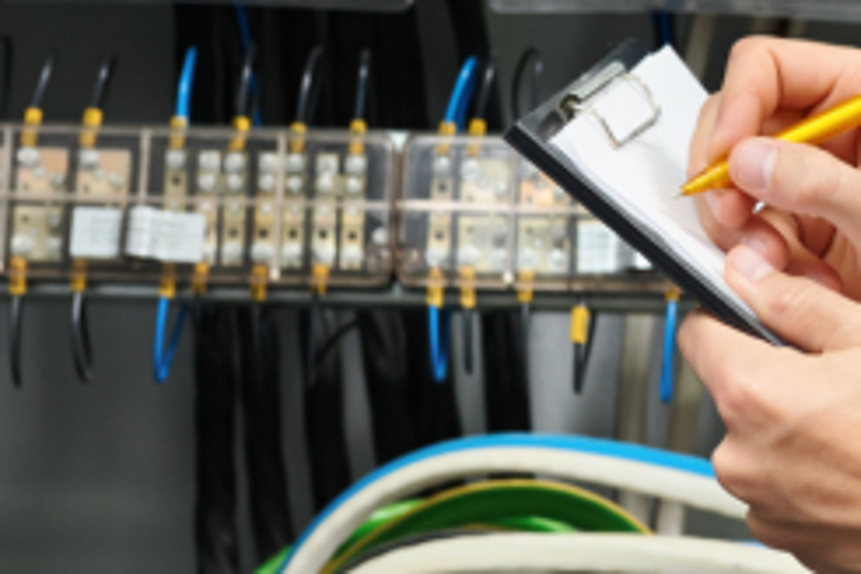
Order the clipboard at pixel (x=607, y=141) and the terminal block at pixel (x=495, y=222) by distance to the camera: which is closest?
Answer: The clipboard.
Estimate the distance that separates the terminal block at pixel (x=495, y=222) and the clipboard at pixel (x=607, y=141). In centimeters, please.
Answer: About 35.0 centimeters.
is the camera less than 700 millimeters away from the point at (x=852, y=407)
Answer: No.
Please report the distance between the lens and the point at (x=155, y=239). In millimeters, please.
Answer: About 1369 millimeters.
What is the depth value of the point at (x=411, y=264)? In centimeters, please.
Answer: About 137.7 centimeters.
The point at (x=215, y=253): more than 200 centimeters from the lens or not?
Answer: No.
